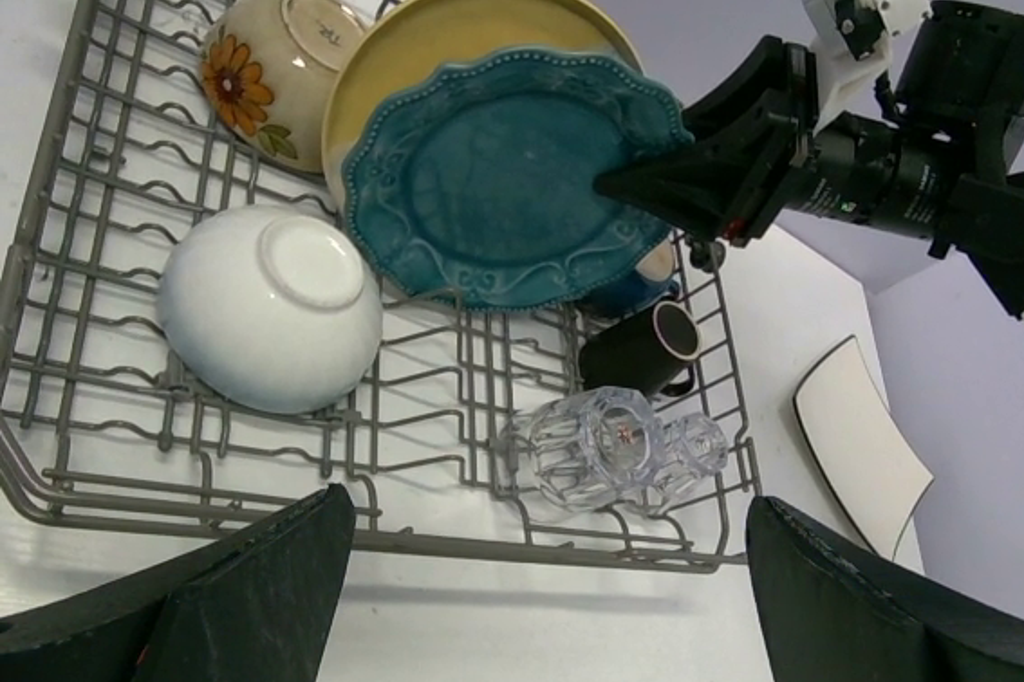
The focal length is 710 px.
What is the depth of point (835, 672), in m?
0.100
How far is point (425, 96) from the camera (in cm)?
34.5
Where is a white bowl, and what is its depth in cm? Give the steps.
Location: (266, 302)
Edges: (228, 395), (316, 219)
Size in the image = sqrt((316 - 228)^2 + (395 - 219)^2) = 197 px
Real size: about 10.2 cm
Distance = focal length * real size / size in the image = 710 * 10.2 / 197 = 36.8 cm
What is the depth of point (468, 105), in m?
0.364
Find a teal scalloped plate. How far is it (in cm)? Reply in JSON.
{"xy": [475, 210], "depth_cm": 43.1}
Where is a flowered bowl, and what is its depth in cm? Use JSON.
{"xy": [275, 53], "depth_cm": 40.7}
